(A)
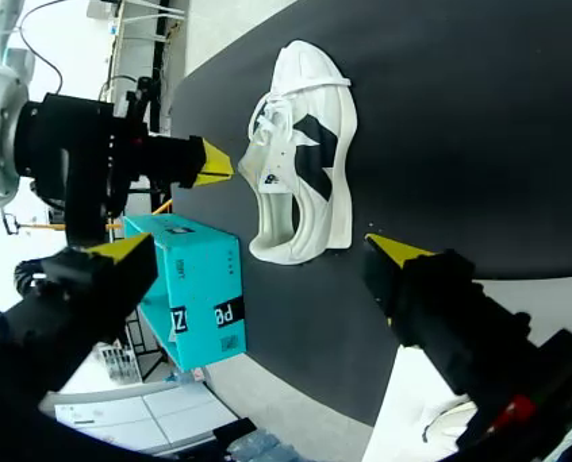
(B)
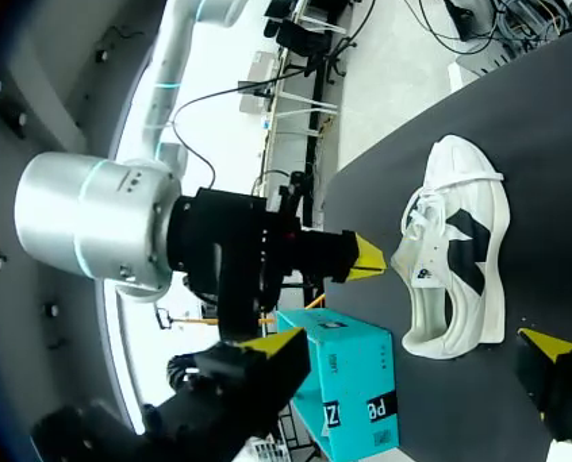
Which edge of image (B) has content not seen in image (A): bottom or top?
Top

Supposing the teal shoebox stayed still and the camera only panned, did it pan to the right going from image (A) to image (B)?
No

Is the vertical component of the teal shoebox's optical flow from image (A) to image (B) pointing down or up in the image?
Down

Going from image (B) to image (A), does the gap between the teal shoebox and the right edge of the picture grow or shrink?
Grow

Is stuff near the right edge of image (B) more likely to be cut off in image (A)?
No

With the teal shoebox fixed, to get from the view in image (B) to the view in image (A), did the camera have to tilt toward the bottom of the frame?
Yes

